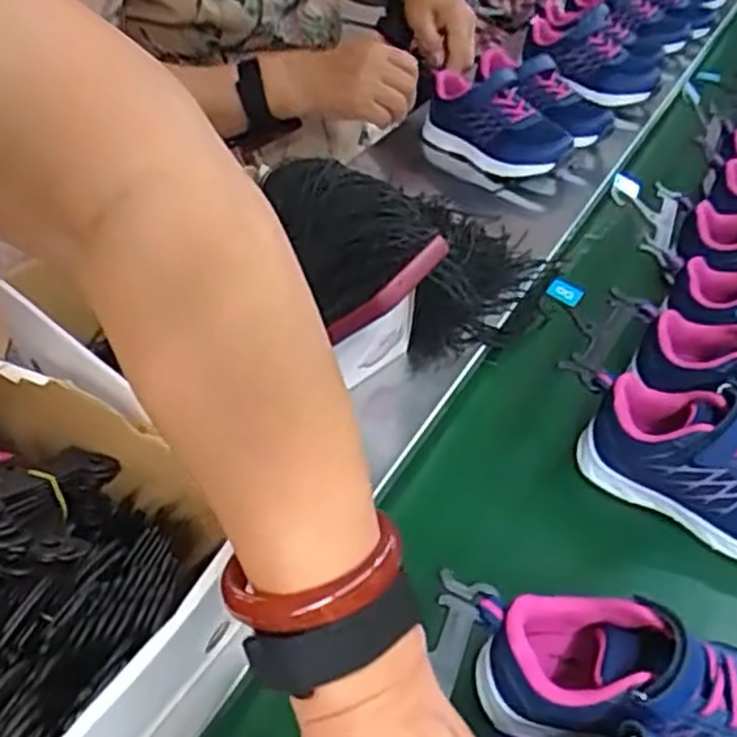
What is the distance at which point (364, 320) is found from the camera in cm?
45.0

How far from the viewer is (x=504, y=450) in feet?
1.945

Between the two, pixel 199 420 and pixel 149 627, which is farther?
pixel 149 627

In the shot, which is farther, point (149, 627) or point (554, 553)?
point (554, 553)

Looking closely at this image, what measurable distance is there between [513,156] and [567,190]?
0.105 metres

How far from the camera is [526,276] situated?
2.197ft

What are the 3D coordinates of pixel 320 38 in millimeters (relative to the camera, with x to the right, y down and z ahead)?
(-54, -369, 884)

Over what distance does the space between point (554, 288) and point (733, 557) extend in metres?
0.214

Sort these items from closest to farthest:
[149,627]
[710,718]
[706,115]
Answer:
1. [149,627]
2. [710,718]
3. [706,115]

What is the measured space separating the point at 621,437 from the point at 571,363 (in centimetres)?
5.9

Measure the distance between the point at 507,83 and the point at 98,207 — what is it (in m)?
0.622

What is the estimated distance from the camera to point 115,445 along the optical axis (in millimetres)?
435

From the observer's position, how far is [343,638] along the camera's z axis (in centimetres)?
27.9

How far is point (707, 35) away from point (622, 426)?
0.751 metres

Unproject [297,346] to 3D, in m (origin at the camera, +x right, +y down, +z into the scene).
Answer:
(-0.023, -0.007, 0.259)

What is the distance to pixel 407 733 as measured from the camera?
0.284 metres

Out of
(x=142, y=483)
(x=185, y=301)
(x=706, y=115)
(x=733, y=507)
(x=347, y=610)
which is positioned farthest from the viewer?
(x=706, y=115)

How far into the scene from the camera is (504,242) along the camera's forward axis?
67.9 cm

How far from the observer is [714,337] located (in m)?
0.578

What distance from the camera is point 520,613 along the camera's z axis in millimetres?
390

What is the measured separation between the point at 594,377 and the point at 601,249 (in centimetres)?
26.4

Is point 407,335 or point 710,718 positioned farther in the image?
point 407,335

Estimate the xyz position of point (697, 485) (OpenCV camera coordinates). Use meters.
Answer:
(0.203, 0.072, 0.487)
